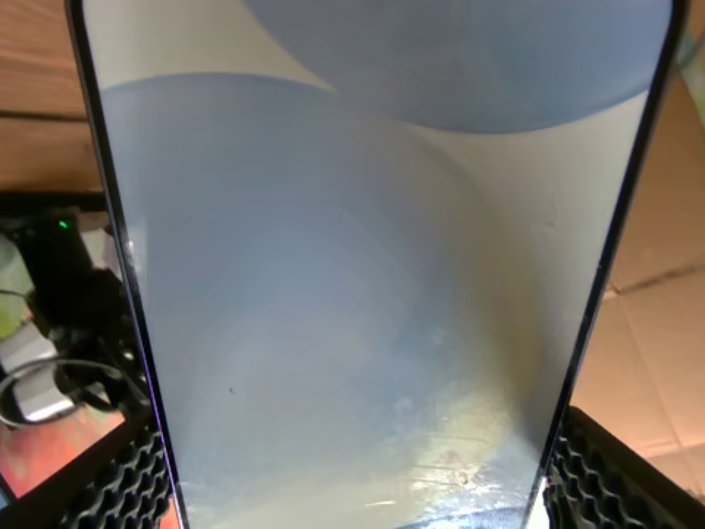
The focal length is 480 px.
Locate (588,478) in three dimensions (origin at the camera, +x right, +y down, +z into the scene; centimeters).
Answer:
(3.9, 3.5, 7.9)

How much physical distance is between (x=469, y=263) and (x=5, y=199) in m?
0.517

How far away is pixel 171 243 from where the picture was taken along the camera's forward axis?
0.070 meters

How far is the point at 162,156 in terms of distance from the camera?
65 mm

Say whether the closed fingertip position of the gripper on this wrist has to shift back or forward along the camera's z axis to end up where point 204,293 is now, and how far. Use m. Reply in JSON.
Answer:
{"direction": "back", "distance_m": 0.021}

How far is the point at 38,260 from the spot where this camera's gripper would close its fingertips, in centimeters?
47.6

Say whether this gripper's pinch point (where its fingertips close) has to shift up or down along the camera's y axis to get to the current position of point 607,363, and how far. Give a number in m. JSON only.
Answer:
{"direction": "down", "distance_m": 0.148}

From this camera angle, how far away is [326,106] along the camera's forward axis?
6.3cm

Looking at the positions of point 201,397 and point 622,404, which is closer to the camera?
point 201,397

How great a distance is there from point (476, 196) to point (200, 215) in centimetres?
4.0

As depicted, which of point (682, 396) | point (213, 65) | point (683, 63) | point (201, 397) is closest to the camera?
point (213, 65)

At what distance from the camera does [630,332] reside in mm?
858

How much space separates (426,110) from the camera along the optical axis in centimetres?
6.3

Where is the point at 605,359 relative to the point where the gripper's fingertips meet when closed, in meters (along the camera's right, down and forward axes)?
(0.465, 0.139, 0.782)

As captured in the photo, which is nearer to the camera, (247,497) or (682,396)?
(247,497)

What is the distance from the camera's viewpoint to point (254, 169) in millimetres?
66

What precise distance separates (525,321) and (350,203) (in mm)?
35

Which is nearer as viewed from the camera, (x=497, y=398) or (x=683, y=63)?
(x=497, y=398)

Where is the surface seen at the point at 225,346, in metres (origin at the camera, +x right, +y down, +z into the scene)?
(-0.021, 0.013, 0.079)

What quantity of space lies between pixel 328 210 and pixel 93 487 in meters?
0.051

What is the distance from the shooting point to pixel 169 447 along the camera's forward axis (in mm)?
89

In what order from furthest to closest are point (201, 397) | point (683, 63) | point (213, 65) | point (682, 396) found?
point (682, 396)
point (683, 63)
point (201, 397)
point (213, 65)

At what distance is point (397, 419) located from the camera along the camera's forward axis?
8.6 cm

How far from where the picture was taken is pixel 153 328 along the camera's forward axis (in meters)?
0.077

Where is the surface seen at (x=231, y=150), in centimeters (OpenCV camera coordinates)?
(-1.7, -1.6, 6.5)

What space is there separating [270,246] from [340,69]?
27 mm

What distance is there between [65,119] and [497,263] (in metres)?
0.411
